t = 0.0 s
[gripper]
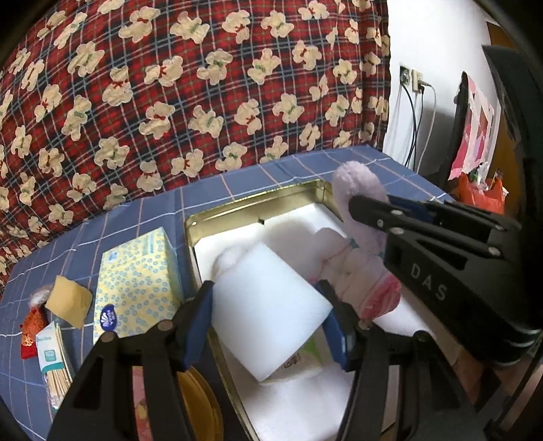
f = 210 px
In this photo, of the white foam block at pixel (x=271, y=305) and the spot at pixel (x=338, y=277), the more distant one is the spot at pixel (x=338, y=277).
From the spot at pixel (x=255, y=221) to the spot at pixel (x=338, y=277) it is 0.14 m.
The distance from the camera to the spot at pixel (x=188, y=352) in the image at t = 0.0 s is 0.07 m.
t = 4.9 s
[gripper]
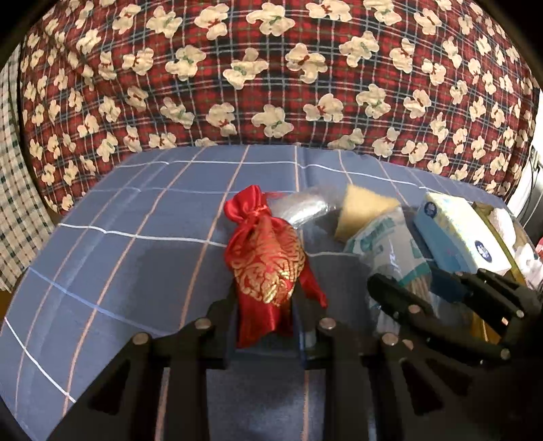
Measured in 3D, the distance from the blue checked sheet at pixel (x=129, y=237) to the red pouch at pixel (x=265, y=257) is 0.17 m.
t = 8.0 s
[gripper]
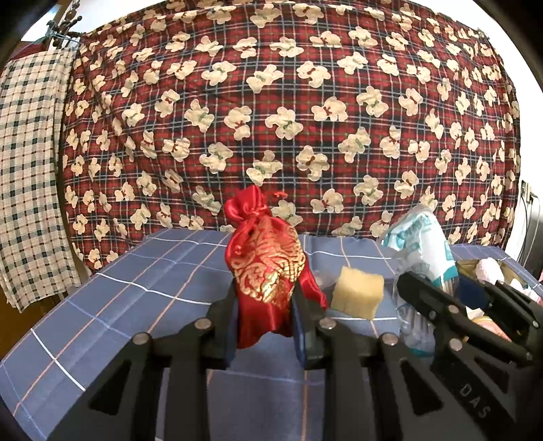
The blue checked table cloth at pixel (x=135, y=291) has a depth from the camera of 0.26 m.
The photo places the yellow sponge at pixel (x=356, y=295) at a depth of 0.22 m.
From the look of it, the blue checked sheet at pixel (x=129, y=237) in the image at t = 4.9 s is 0.19 m from the camera.
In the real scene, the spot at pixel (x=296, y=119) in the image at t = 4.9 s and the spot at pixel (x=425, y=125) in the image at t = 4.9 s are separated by 0.30 m, point to point.
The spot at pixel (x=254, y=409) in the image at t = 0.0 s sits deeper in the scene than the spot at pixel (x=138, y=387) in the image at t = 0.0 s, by 0.03 m.
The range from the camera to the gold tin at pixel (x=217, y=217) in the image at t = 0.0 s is 0.25 m.
